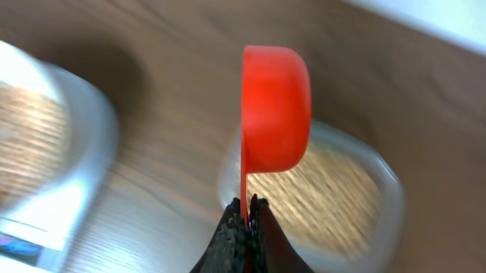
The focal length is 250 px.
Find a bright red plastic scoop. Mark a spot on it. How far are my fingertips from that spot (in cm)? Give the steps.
Where the fingertips would meet: pixel (240, 225), depth ≈ 9.5 cm
Bright red plastic scoop: pixel (276, 92), depth ≈ 9.8 cm
Forward = object depth - fingertip depth = 9.8 - 9.5 = 0.3 cm
Right of the fingertips ≈ 1.4 cm
Down from the fingertips ≈ -5.2 cm
Straight-line distance = sqrt(forward^2 + right^2 + down^2) = sqrt(0.3^2 + 1.4^2 + (-5.2)^2) = 5.4 cm
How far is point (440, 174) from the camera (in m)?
0.319
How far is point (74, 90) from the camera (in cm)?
24.6
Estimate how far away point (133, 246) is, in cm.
27.6
